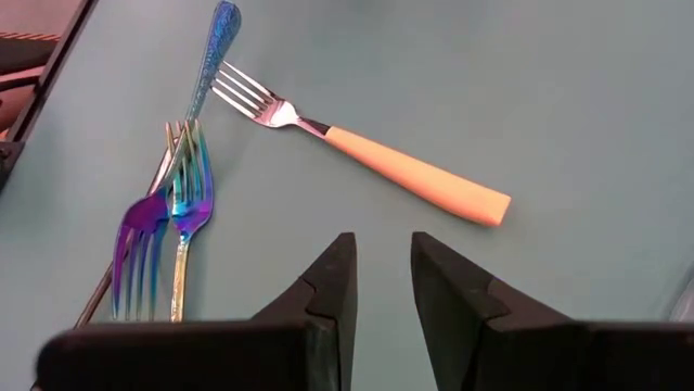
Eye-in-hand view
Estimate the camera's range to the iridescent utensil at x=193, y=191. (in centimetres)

Estimated at 21 centimetres.

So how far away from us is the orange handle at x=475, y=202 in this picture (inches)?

I'd estimate 7 inches.

